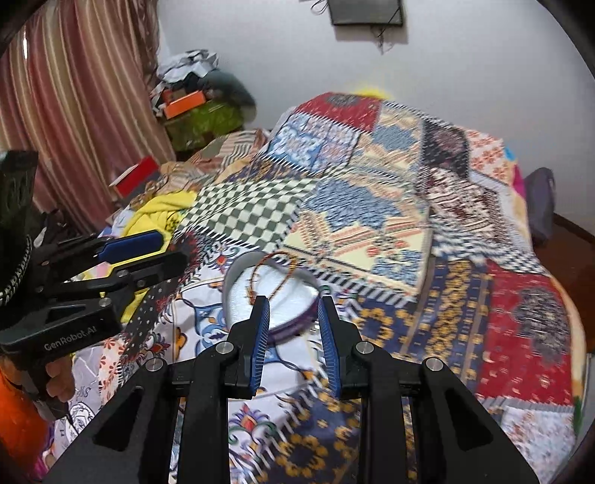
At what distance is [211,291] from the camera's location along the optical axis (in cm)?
25.8

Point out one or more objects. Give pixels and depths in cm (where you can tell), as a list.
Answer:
- tin [237, 276]: 24.6 cm
- bracelet [273, 276]

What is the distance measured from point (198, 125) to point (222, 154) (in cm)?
57.0

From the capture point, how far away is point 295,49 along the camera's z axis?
3.537 ft

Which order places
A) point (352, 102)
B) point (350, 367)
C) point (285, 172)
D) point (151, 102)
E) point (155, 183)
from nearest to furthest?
1. point (350, 367)
2. point (285, 172)
3. point (352, 102)
4. point (155, 183)
5. point (151, 102)

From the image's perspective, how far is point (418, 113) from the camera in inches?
22.62

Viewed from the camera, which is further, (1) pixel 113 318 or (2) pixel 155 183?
(2) pixel 155 183

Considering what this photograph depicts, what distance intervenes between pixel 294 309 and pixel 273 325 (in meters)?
0.026

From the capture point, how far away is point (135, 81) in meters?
1.135

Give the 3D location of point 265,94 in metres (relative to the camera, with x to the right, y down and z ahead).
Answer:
(-0.226, -1.066, 1.425)

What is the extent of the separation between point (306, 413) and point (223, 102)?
70.24 inches

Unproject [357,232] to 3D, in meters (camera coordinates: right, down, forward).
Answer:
(0.070, -0.011, 0.263)

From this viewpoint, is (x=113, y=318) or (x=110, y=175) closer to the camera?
(x=113, y=318)

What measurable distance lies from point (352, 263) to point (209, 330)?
0.170 metres

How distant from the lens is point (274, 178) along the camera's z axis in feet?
1.718

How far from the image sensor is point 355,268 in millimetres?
236

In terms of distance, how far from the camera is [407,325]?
199 mm

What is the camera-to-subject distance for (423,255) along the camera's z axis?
9.17 inches
